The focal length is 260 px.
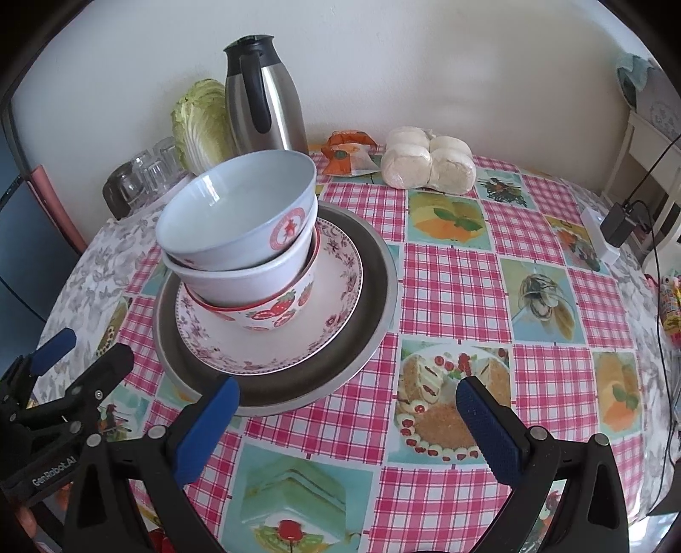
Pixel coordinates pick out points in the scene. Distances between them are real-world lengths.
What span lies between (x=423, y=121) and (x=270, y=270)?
0.518 meters

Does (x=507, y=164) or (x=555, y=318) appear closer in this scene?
(x=555, y=318)

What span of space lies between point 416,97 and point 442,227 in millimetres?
328

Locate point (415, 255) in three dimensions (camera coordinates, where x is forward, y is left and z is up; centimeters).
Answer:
(30.2, -8.3, 5.3)

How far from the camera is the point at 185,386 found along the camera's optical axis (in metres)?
0.167

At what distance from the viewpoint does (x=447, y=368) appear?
22.5 centimetres

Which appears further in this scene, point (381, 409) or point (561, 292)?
point (561, 292)

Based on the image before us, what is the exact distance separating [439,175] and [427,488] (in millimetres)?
388

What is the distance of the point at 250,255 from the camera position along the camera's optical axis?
130 millimetres

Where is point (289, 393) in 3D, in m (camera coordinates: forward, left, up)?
(0.167, 0.038, -0.064)

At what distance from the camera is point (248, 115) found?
1.027 ft

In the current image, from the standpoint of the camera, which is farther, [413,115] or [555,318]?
[413,115]

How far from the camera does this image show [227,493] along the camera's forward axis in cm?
16.7

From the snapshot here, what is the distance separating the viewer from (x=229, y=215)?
175mm

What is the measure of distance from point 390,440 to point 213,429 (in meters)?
0.160

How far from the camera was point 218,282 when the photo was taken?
0.136 m

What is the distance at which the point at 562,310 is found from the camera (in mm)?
241
